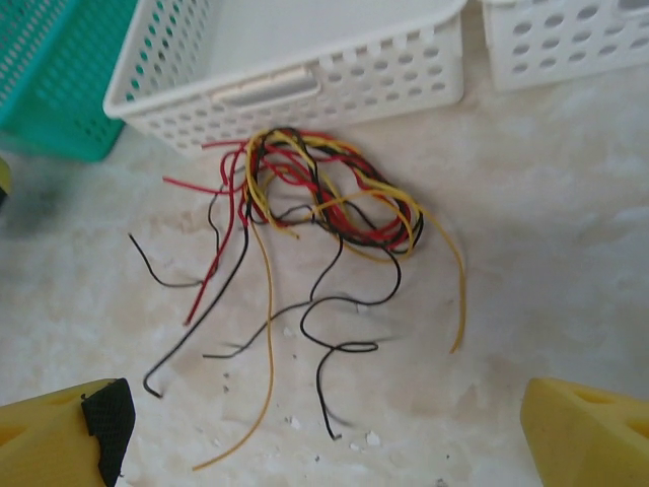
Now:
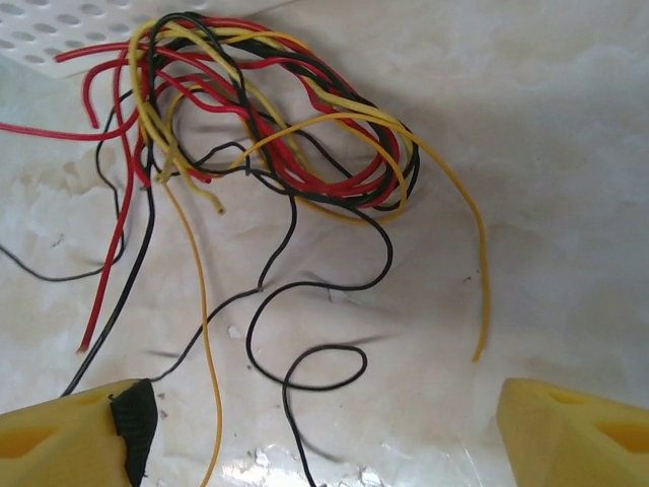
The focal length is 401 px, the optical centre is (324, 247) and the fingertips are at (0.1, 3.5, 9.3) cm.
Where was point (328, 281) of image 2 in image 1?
[356, 298]
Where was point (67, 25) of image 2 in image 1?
[212, 128]
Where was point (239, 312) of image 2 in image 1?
[292, 318]
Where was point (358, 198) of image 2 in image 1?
[381, 243]
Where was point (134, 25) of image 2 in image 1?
[252, 131]
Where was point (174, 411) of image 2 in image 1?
[234, 386]
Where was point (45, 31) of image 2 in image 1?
[197, 130]
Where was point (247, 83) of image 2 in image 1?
[319, 170]
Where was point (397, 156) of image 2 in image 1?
[409, 218]
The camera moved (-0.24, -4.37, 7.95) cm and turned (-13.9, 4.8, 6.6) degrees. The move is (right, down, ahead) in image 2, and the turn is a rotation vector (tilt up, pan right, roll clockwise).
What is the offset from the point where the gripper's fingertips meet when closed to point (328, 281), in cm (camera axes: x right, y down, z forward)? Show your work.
Same point in image 1: (356, 298)
Lens distortion: small
With the camera's turn undone = (356, 298) rotated by (13.9, -4.8, -6.6) degrees = (322, 198)
Parallax in y = 198 - 281 = -83 px
Pixels from centre = 198 - 247 = -49 px
Depth = (focal length * move down - pixels from centre * move ahead) / parallax = (401 * (-4.37) - (-49) * 7.95) / (-83) = (-1752.37 - (-389.55)) / (-83) = -1362.82 / (-83) = 16.4 cm
Right of the camera = (x - centre x) * depth / focal length = (328 - 324) * 16.4 / 401 = 0.2 cm
Down from the camera = (y - centre y) * depth / focal length = (281 - 247) * 16.4 / 401 = 1.4 cm
From the fingertips = (right, down, depth) - fingertips = (0.2, 1.4, 16.4) - (0.1, 3.5, 9.3) = (0.1, -2.1, 7.1) cm
Would closing now pinch that exact spot? no
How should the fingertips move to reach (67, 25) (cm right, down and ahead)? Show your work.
Same point in image 1: (212, 128)
Lens distortion: small
With the camera's turn undone = (212, 128) rotated by (13.9, -4.8, -6.6) degrees = (139, 24)
Parallax in x = 139 - 67 = 72 px
Pixels from centre = 139 - 324 = -185 px
Depth = (focal length * move right - pixels from centre * move ahead) / parallax = (401 * (-0.24) - (-185) * 7.95) / 72 = (-96.24 - (-1470.75)) / 72 = 1374.51 / 72 = 19.1 cm
Right of the camera ≈ -12.5 cm
Down from the camera ≈ -10.8 cm
From the fingertips = (right, down, depth) - fingertips = (-12.5, -10.8, 19.1) - (0.1, 3.5, 9.3) = (-12.6, -14.3, 9.8) cm
Would closing now pinch that exact spot? no
